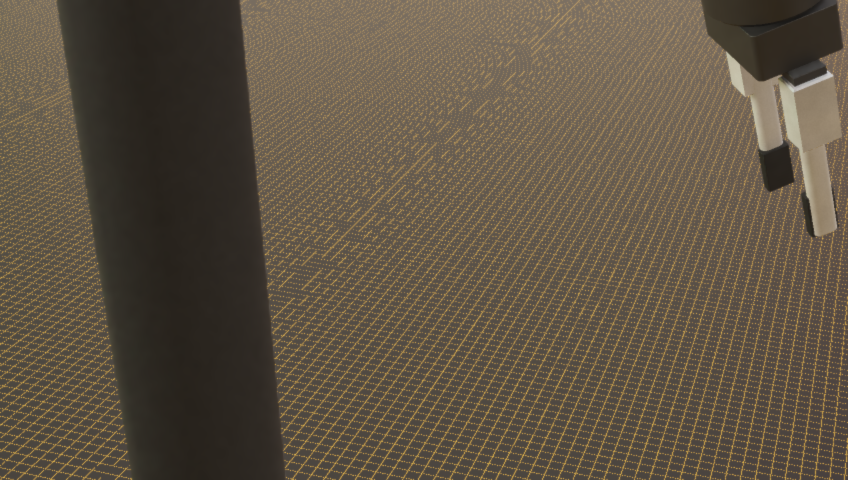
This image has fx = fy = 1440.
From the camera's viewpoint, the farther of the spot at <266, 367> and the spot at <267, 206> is the spot at <267, 206>.
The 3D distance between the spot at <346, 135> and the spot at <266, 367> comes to 1.41 m.
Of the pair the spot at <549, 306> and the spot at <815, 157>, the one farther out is the spot at <549, 306>.
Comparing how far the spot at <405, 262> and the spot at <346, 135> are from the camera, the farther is the spot at <346, 135>.
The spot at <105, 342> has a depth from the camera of 1.34 m.
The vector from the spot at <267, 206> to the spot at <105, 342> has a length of 0.38 m.
